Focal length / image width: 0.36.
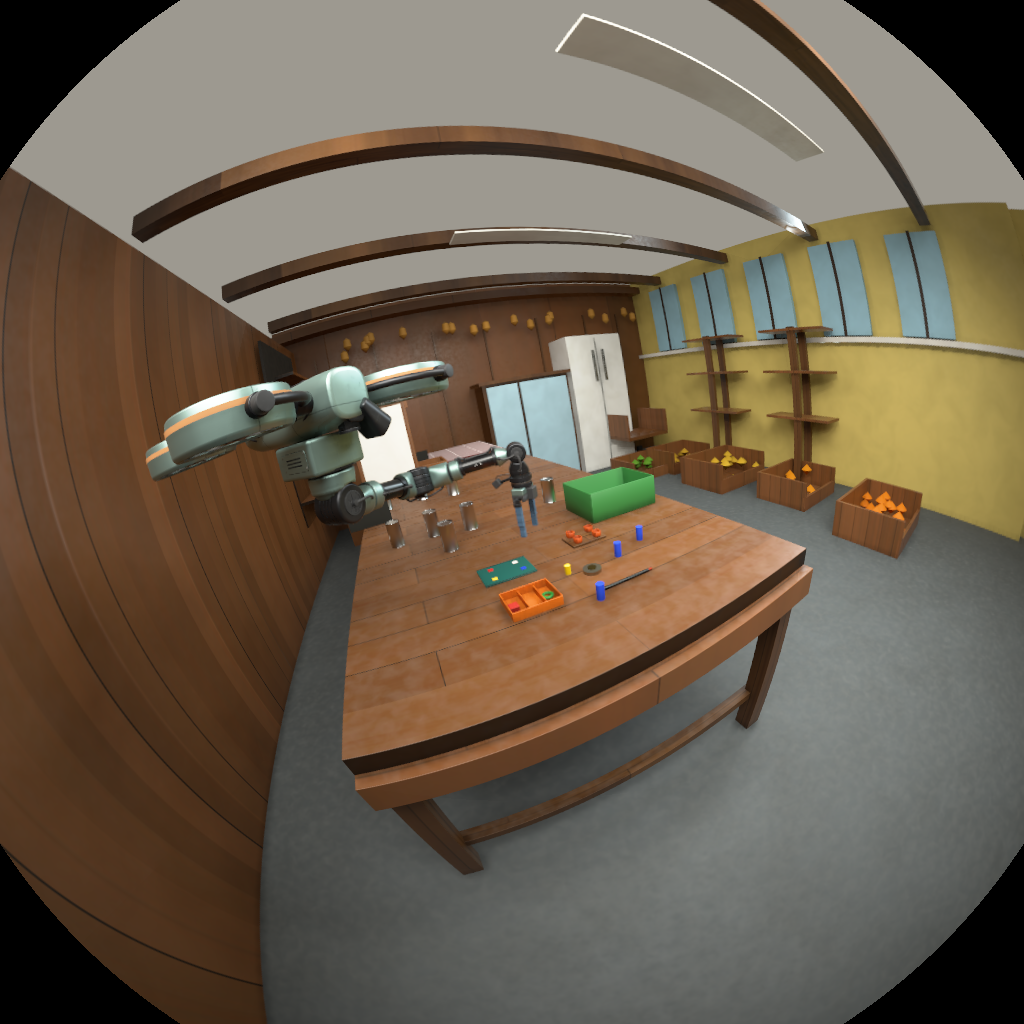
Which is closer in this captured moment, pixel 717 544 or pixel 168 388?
pixel 717 544

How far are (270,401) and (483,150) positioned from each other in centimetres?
214.9

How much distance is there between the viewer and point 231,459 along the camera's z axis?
80.66 inches

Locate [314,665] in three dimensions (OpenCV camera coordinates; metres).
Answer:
(-1.405, 1.092, 2.199)

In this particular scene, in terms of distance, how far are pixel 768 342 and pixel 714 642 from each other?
185.46 inches

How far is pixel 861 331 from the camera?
91.77 inches

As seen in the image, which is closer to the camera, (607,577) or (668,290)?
(607,577)

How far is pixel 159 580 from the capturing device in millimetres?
1034

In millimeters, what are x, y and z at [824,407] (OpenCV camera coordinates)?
(3800, -1271, 3206)

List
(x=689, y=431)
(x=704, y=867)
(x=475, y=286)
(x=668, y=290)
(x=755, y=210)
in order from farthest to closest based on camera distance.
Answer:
(x=689, y=431) > (x=668, y=290) > (x=475, y=286) > (x=755, y=210) > (x=704, y=867)

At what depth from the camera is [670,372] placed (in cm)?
570.1

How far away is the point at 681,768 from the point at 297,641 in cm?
269.0

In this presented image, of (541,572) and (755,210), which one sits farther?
(755,210)

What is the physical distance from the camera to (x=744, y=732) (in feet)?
3.869

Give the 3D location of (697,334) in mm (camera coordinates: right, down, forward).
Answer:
(2914, -2788, 4806)

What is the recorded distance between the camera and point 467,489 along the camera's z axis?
2424 mm

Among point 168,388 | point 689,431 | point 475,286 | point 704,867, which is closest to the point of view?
point 704,867

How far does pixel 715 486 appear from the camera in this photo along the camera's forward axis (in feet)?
12.582

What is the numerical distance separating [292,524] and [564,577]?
10.039 ft

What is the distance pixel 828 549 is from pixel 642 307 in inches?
210.88

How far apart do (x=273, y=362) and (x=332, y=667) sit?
10.248 feet

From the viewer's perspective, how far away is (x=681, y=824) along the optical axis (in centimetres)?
89.5

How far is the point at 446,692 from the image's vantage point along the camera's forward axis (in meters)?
0.736
